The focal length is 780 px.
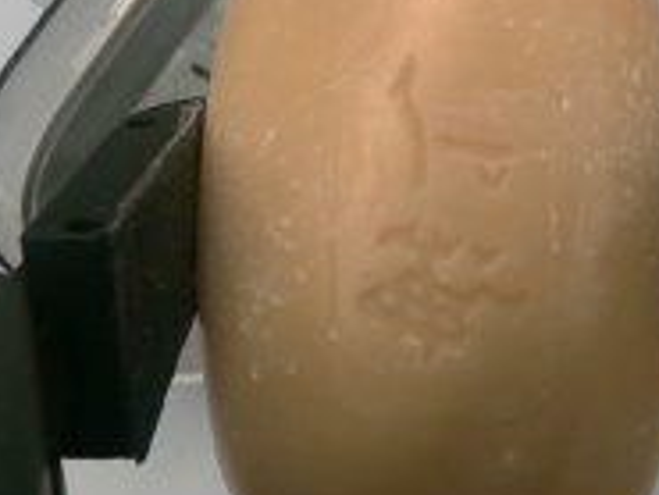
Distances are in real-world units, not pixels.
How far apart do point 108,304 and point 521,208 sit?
0.141ft

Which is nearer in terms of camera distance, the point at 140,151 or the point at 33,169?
the point at 140,151

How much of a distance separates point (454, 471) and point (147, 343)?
0.04 metres

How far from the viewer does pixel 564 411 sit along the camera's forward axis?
0.273 ft

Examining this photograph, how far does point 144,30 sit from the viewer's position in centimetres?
19.0

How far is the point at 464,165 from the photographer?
0.268 ft

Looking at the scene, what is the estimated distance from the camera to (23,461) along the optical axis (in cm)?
5.8

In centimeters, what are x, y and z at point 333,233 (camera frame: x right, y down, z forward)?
(0.1, -0.2, 8.3)

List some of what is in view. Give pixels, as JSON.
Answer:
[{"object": "clear rounded plastic dish", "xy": [97, 16]}]

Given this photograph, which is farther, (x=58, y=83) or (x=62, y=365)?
(x=58, y=83)

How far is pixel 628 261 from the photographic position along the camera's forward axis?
0.09 metres

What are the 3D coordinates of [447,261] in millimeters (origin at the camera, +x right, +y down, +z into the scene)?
(12, 1, 81)

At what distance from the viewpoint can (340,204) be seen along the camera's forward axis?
0.08m

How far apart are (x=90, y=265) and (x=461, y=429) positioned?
0.04 meters

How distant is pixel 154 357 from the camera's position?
8.6 centimetres

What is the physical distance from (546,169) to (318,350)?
31 millimetres

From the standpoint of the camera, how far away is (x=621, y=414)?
0.09 meters
